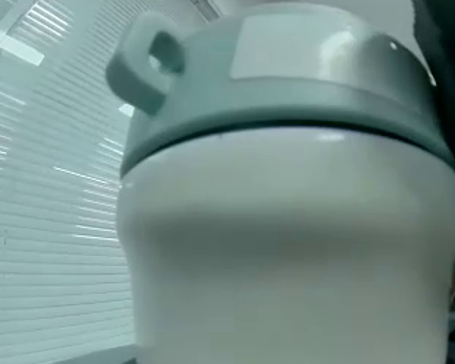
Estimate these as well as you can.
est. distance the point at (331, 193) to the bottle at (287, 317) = 1.3 in
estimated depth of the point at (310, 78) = 2.5 in
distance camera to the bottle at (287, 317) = 1.8 in
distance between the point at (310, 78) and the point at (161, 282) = 3.0 in
